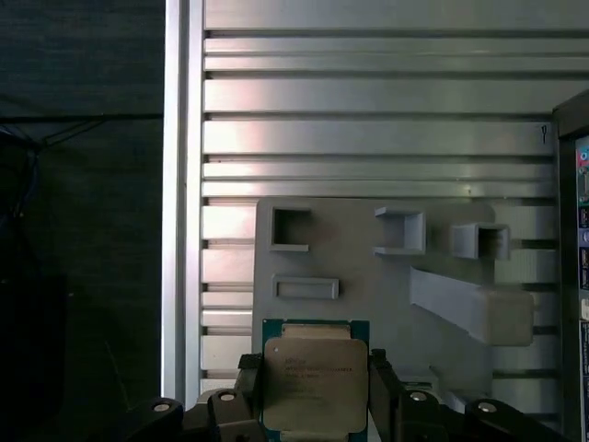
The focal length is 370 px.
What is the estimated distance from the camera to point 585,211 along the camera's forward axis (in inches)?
12.23

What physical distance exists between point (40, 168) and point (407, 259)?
1.315m

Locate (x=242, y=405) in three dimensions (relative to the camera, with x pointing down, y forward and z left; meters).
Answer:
(0.052, 0.104, 0.014)

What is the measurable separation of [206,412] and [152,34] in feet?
4.603

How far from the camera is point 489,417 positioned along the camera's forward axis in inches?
3.99

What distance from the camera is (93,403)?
3.836 ft

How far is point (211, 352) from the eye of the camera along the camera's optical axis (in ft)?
1.102

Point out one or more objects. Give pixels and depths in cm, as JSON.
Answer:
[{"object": "holder", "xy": [358, 268], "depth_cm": 33.0}, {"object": "cpu", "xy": [316, 390], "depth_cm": 14.8}]

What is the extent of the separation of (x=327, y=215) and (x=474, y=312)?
161 mm

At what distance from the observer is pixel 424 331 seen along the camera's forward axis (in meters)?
0.328

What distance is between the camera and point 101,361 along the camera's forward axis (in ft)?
3.854

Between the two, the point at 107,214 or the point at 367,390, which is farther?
the point at 107,214

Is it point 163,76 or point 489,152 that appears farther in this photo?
point 163,76

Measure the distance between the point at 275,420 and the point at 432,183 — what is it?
26.4 cm

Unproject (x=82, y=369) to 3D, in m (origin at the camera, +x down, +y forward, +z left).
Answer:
(0.470, 1.174, 0.683)

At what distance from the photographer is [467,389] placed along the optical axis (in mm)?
326

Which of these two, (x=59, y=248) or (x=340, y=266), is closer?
(x=340, y=266)

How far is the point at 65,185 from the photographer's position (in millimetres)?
1210
